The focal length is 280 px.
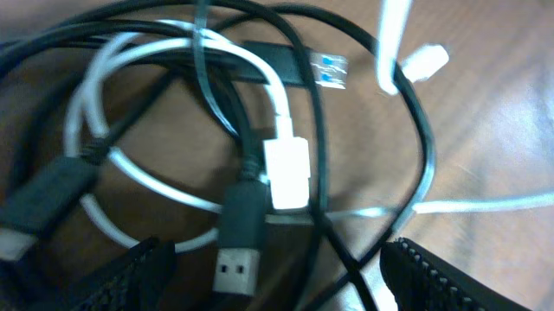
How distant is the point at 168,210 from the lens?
0.339 feet

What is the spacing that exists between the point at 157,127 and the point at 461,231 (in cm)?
14.0

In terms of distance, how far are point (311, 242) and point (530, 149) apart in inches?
5.17

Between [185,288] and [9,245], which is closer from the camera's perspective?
[9,245]

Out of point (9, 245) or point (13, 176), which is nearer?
point (9, 245)

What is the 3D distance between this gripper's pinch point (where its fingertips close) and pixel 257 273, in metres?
0.02

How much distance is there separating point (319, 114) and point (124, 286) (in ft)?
0.30

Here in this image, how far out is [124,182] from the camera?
4.02 inches

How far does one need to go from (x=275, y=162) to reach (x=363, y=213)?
0.152 ft

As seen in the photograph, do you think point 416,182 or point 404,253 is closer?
point 404,253

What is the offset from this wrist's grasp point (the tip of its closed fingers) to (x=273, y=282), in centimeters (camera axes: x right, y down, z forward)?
(-0.1, 1.4, 1.0)

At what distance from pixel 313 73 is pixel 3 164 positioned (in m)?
0.12

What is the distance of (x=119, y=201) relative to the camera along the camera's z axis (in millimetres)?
101

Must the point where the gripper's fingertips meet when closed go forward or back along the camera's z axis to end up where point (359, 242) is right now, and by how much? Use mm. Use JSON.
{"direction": "forward", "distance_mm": 21}

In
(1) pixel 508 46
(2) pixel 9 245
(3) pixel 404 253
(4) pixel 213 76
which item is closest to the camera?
(2) pixel 9 245

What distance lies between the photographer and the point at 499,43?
160 millimetres

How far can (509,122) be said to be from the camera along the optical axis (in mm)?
148

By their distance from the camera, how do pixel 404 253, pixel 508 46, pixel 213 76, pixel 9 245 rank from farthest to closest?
pixel 508 46 > pixel 213 76 > pixel 404 253 > pixel 9 245

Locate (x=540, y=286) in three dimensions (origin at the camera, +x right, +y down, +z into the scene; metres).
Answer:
(0.121, 0.061, 0.130)

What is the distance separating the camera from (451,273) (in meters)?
0.07

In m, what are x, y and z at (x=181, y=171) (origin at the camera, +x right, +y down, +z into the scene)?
(-0.037, 0.006, 0.107)

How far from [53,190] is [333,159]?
98 mm

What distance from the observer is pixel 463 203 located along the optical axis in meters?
0.13

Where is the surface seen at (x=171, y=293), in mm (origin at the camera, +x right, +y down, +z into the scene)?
(-38, 48, 98)

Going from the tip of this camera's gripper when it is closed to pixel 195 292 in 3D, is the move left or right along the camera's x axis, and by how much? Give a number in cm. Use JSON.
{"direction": "left", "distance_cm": 2.9}

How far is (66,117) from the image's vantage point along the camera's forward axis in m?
0.10

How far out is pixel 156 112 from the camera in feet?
0.36
